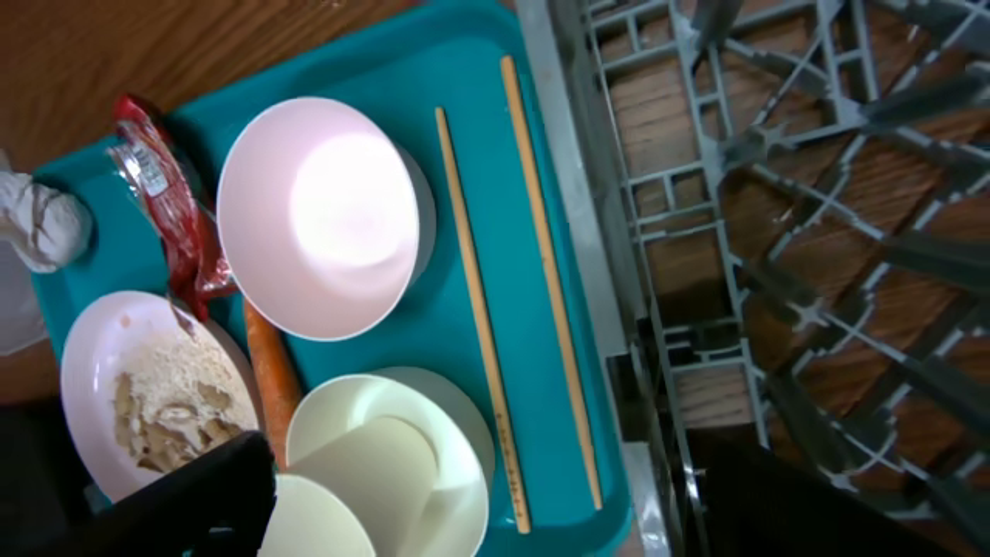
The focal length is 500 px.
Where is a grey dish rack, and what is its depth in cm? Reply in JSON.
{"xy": [863, 435], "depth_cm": 20.9}
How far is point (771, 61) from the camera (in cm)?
20.1
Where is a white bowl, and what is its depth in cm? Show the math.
Pixel: (325, 206)
Edge pixels: (252, 302), (384, 136)
Apparent size = √((384 - 252)² + (302 - 136)²) = 212 px
Actual size ≈ 11.4 cm
Depth = focal length · actual size / apparent size = 500 · 11.4 / 212 = 26.9 cm
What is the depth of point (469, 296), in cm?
27.6
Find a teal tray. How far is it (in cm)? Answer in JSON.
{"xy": [410, 67], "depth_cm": 26.4}
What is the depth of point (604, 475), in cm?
26.9
